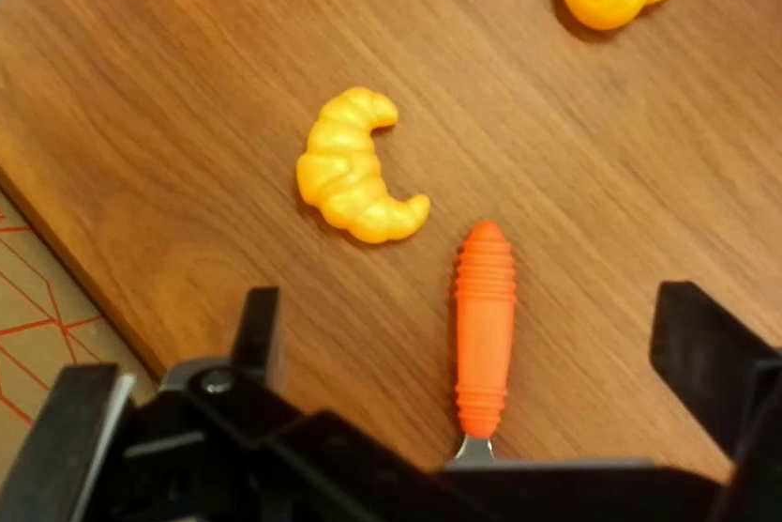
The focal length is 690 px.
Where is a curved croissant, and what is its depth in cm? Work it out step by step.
Pixel: (343, 189)
Endpoints: (330, 101), (381, 241)
Span in pixels = √((381 − 330)² + (241 − 101)²) = 149 px
Actual span ≈ 6.2 cm
Distance = focal length × actual span / span in pixels = 690 × 6.2 / 149 = 28.7 cm
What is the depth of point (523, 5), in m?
0.304
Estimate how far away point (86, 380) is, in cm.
11.0
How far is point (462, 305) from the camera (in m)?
0.275
